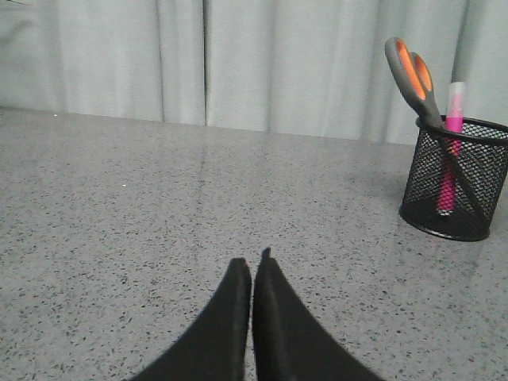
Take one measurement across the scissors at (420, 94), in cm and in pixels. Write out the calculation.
True size: about 9.3 cm
Opposite edges: (395, 37), (434, 126)
Apparent size = sqrt((434 - 395)^2 + (126 - 37)^2) = 97 px
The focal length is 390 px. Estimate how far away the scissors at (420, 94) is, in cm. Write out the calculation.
Distance = focal length * true size / apparent size = 390 * 9.3 / 97 = 37.4 cm
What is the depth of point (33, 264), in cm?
27.6
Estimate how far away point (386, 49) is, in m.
0.369
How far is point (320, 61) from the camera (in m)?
0.627
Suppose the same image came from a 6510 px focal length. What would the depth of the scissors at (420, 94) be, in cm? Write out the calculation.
Distance = focal length * true size / apparent size = 6510 * 9.3 / 97 = 624.2 cm
